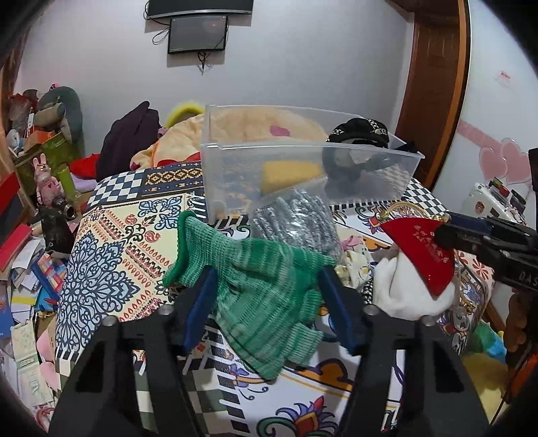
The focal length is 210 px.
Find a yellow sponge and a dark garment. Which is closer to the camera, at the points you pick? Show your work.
Yellow sponge: at (279, 175), depth ~ 17.1 cm
Dark garment: at (131, 134), depth ~ 61.6 cm
Comparison: 17.1 < 61.6
Closer: yellow sponge
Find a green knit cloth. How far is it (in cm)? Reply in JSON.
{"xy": [268, 296], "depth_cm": 10.1}
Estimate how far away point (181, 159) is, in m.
0.575
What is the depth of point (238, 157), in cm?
14.8
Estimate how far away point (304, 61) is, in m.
1.283
